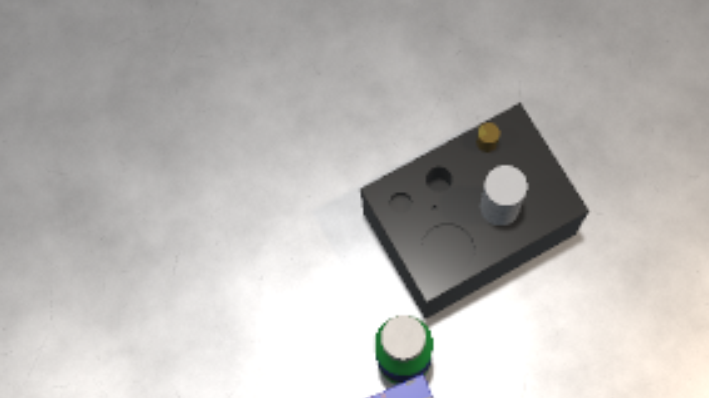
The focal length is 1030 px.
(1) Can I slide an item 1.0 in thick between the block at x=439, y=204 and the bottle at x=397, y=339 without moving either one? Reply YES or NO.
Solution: NO
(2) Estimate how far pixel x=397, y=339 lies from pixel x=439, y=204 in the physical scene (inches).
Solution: 4.5
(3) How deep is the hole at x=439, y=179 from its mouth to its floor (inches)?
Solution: 1.1
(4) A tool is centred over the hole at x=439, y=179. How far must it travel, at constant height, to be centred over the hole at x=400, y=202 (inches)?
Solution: 1.3
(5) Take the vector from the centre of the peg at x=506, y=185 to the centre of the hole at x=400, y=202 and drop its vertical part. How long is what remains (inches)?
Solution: 2.9
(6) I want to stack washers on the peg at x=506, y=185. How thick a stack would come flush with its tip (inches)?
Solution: 2.0
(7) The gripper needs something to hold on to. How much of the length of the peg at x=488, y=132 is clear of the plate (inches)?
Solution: 0.8
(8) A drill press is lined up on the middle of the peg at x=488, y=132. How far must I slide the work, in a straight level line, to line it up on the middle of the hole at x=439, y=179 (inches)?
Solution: 1.8
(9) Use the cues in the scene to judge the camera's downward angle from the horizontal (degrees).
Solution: 72
